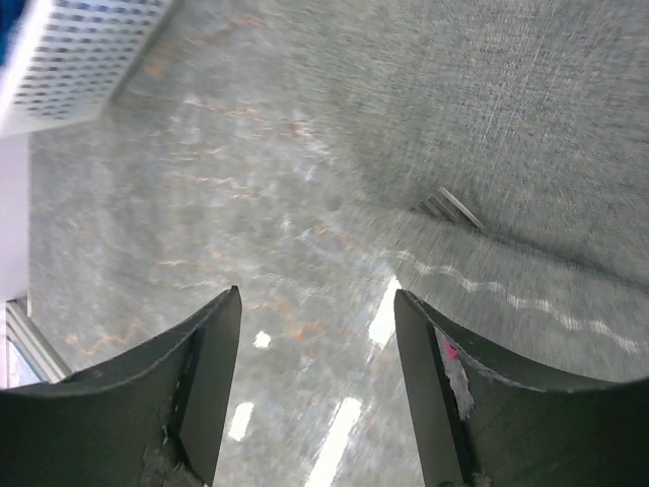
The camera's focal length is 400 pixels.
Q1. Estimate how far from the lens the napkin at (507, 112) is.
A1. 19cm

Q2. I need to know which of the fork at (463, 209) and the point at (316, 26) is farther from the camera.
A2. The point at (316, 26)

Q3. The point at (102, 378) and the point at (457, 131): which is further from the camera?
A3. The point at (457, 131)

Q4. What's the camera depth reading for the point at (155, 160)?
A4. 36cm

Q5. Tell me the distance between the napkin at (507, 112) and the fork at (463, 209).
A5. 5cm

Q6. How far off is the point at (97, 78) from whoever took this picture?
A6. 33cm

